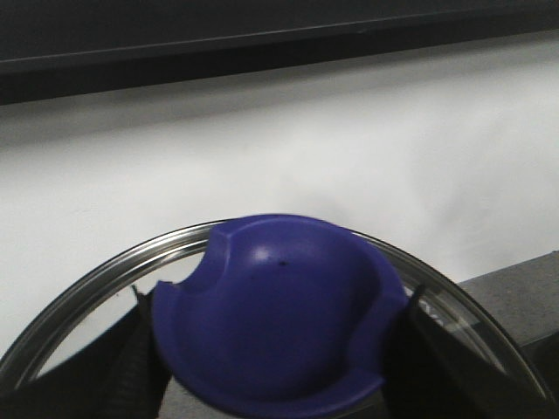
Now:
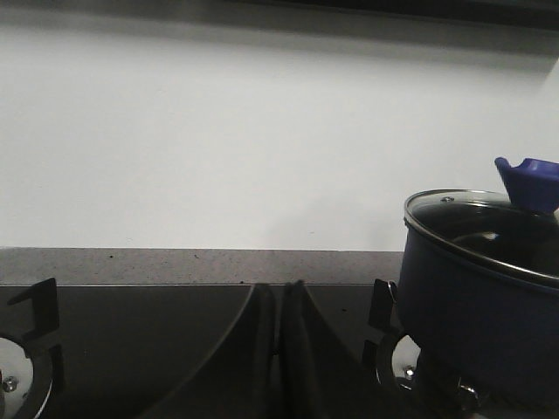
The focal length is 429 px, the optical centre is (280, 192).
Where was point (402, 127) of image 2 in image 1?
[418, 164]
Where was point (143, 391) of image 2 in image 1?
out of view
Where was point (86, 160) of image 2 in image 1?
[1, 325]
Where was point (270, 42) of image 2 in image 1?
[234, 104]
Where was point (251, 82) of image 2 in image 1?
[218, 163]
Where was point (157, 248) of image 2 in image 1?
hidden
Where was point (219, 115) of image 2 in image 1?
[181, 216]
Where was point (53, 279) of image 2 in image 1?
out of view
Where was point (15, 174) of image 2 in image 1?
out of view
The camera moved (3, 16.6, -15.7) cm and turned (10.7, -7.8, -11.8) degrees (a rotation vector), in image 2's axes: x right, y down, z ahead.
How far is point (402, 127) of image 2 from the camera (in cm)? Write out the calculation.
Same point in image 1: (418, 164)
Lens distortion: small
With the camera's turn undone = (418, 164) rotated by (-10.7, 7.8, 11.8) degrees = (482, 282)
Parallax in y = 282 − 127 = 155 px
Pixels from centre = 282 − 192 = 90 px
Depth = (focal length × move down − pixels from centre × move ahead) / parallax = (429 × 16.6 − 90 × (-15.7)) / 155 = (7121.4 − (-1413)) / 155 = 8534.4 / 155 = 55.1 cm
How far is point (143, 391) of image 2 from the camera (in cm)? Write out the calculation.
Same point in image 1: out of view, so can't triangulate
Depth by eye ≈ 33.5 cm
